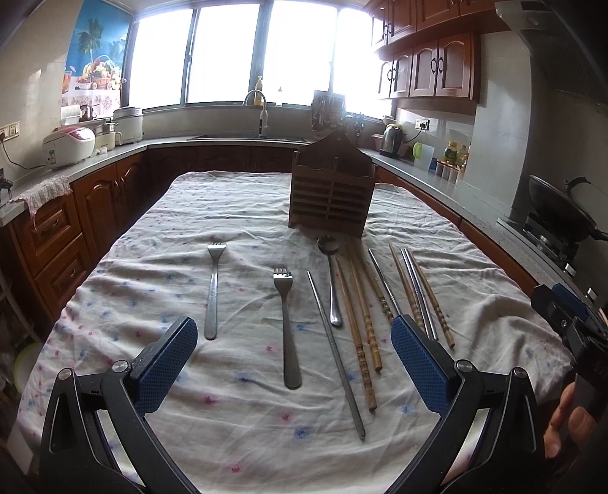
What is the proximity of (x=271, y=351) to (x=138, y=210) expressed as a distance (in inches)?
57.74

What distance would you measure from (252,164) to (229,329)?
1.298 m

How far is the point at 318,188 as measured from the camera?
1.300 feet

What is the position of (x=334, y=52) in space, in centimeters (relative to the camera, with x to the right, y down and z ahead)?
(38.4, -177.9, 154.0)

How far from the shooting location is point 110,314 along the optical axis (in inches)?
7.94

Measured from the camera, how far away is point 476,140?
0.757 metres

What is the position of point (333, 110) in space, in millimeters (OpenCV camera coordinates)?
(313, -1051, 1540)

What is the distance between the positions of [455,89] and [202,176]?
124.5 cm

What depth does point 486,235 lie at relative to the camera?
19.40 inches

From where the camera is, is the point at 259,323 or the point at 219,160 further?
the point at 219,160

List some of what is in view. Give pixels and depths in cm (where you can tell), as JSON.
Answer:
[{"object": "steel spoon", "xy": [333, 281], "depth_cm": 30.8}, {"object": "sink tap", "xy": [262, 114], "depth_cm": 154.9}, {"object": "rice cooker", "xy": [70, 146]}, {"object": "wooden slatted utensil holder", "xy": [331, 194], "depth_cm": 39.7}, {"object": "white floral cloth", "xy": [243, 213], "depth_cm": 46.3}, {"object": "wok", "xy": [559, 209]}]

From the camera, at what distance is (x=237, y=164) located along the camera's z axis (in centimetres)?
135.1

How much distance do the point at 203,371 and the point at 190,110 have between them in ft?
6.815

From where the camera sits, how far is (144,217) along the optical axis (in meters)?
0.413

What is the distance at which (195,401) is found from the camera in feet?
0.485

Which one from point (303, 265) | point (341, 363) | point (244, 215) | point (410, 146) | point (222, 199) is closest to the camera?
point (341, 363)

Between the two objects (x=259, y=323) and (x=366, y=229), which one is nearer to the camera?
(x=259, y=323)

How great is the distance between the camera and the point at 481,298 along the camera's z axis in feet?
0.920
